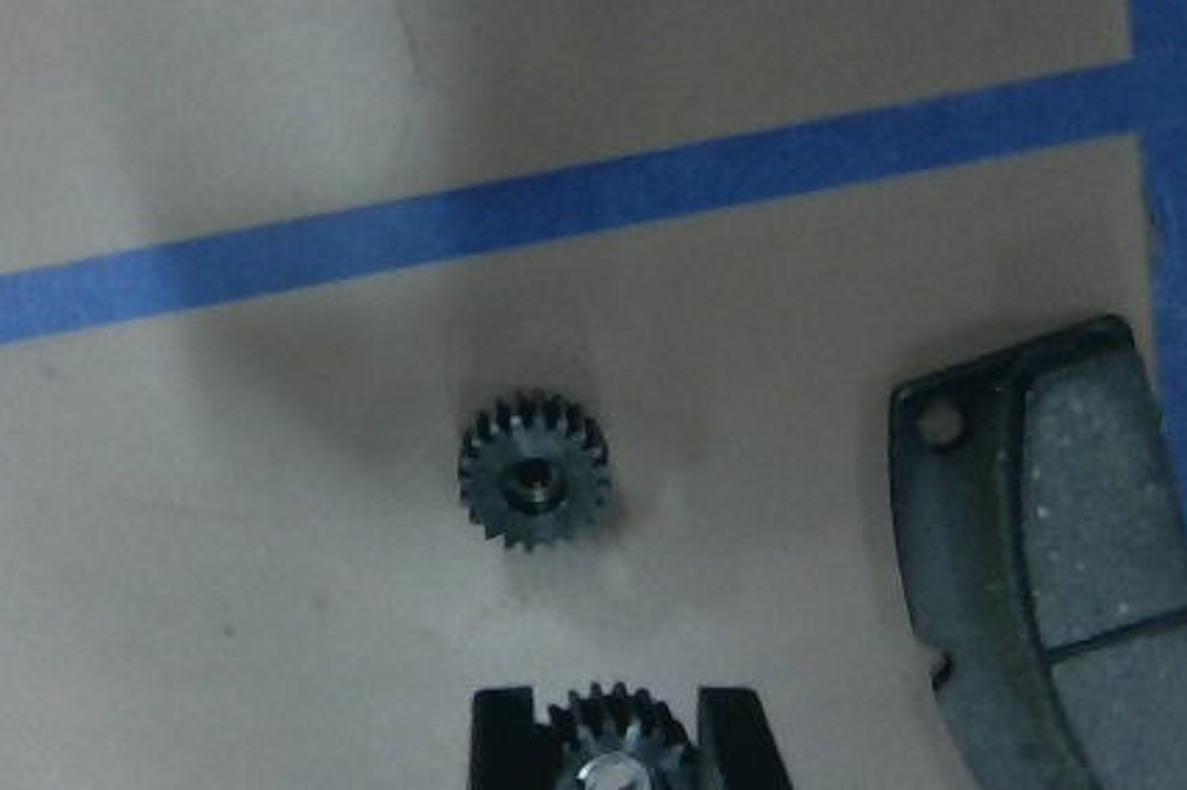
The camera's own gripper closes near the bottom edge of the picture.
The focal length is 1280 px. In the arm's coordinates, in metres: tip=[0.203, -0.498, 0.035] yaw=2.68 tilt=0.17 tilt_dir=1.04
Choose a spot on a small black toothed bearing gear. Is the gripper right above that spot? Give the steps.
Small black toothed bearing gear: pixel (536, 480)
Where the gripper would land: (614, 766)
Offset right in the image ≈ -0.009 m
Offset up in the image ≈ 0.025 m
Image right, in the arm's axes = (cos(yaw), sin(yaw)) = (cos(2.68), sin(2.68)) = (-0.895, 0.445)
Image up, in the arm's axes = (-sin(yaw), cos(yaw)) = (-0.445, -0.895)
Move = offset right × image right + offset up × image up = -0.009 × (-0.895, 0.445) + 0.025 × (-0.445, -0.895) = (-0.003, -0.026) m
New position = tip + move = (0.203, -0.498) + (-0.003, -0.026) = (0.200, -0.524) m
Length of the move = √((-0.003)² + (-0.026)²) = 0.026 m
Lined up (within 0.02 m)? 0.026 ≥ 0.02, so no
